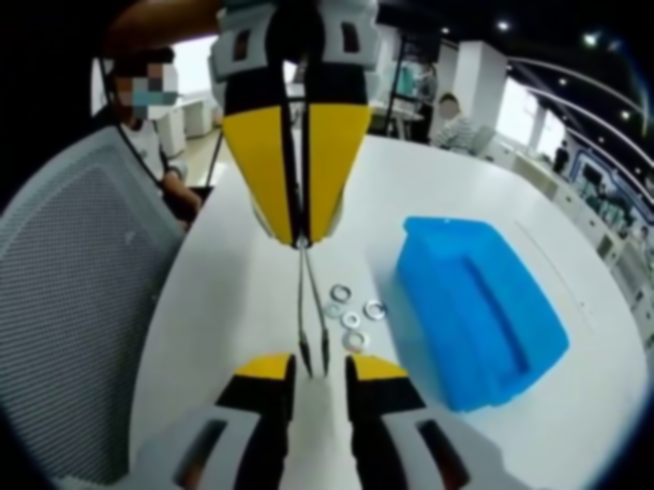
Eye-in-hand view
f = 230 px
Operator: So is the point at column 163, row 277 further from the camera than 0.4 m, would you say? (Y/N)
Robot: N.
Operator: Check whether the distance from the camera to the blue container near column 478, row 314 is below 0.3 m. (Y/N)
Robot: Y.
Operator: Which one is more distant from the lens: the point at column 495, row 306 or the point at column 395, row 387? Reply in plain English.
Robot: My answer is the point at column 495, row 306.
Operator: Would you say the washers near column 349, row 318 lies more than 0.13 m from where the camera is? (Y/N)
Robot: Y.
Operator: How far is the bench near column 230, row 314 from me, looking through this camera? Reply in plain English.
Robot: About 0.161 m.
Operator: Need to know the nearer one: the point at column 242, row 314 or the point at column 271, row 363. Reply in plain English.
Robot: The point at column 271, row 363 is nearer.
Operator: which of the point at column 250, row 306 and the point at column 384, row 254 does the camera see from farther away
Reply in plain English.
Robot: The farther one is the point at column 384, row 254.
